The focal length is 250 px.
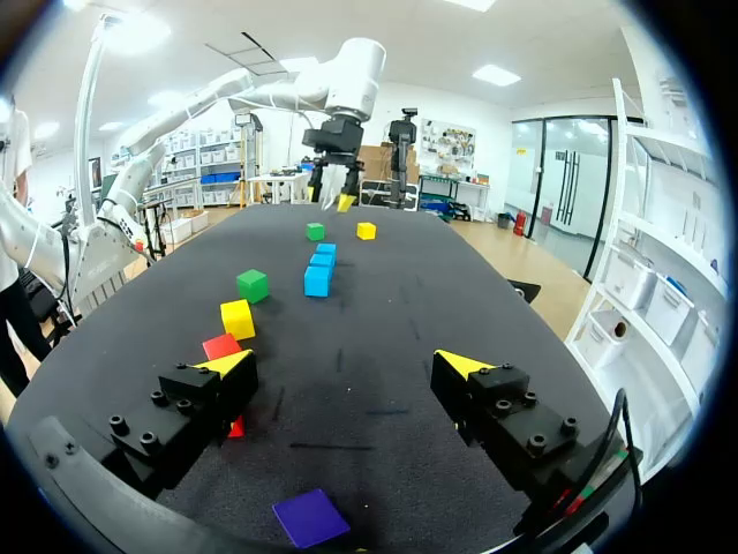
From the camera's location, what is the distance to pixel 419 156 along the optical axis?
13.915ft

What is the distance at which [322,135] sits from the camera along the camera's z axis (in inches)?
15.29

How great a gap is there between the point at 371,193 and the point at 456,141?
2.178 meters

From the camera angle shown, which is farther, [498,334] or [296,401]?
[498,334]

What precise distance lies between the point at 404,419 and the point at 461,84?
200.85 inches

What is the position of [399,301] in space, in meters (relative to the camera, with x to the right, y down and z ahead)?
(0.062, 0.044, 0.318)

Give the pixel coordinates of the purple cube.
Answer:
(308, 516)

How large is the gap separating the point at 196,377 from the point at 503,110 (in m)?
5.934

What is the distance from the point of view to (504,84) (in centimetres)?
262.0

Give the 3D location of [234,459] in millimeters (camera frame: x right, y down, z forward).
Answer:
(-81, 132, 114)

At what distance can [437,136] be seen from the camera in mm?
4060

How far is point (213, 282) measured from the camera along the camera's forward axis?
330mm

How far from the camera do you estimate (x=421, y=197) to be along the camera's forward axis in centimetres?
413.6

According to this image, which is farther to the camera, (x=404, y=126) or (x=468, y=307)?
(x=404, y=126)

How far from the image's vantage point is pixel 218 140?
3.770 m

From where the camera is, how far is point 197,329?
23.2 centimetres

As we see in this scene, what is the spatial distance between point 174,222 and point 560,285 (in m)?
4.943

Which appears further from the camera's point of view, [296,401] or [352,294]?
[352,294]
